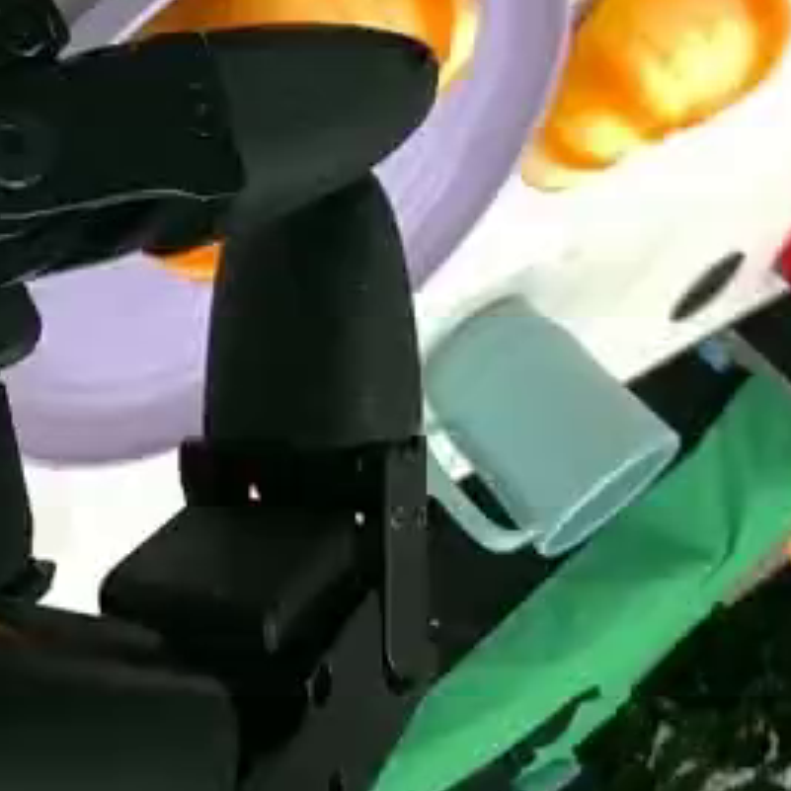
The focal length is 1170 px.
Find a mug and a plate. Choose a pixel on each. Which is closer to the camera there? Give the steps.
Mug: at (555, 422), depth: about 49.2 cm
Plate: at (499, 31), depth: about 32.9 cm
Compare the depths: 32.9 < 49.2
Closer: plate
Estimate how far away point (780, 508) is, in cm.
108.6
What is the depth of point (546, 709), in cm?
103.9
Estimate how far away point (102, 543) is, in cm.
46.4
